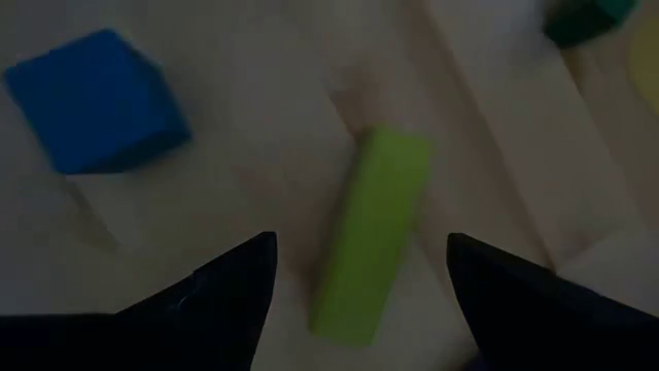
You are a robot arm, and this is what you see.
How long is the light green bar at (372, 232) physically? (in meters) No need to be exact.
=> 0.08
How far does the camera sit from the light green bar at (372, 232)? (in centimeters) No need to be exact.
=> 12
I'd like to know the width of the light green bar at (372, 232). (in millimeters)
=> 26
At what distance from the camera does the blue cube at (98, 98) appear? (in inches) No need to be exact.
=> 3
